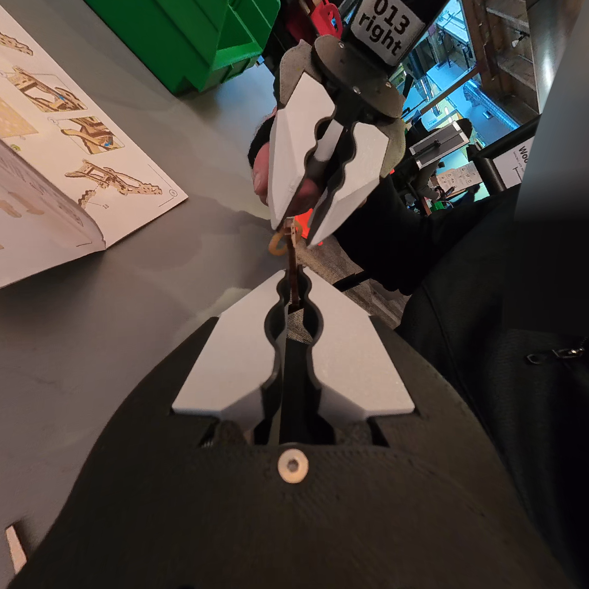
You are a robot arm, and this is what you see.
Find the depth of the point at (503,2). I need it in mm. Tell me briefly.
Looks like 3898 mm.
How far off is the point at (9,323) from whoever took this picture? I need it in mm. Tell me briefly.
111 mm.
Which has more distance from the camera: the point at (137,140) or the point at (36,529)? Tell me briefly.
The point at (137,140) is further.
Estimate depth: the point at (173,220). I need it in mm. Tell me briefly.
It's about 197 mm away.
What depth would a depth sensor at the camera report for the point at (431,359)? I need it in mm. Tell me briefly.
The depth is 208 mm.
